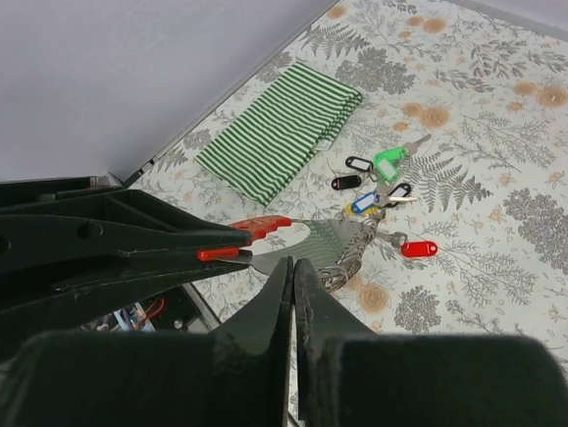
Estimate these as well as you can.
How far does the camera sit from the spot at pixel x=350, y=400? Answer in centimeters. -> About 3.1 cm from the camera.
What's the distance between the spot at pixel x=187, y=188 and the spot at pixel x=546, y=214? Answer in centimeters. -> approx 57.3 cm
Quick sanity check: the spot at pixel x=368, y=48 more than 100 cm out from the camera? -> no
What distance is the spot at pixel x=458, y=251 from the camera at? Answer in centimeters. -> Somewhere near 50.5 cm.
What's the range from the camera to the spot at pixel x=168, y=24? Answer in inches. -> That's 27.9 in.
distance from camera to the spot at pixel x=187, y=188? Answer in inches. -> 28.2 in or so.
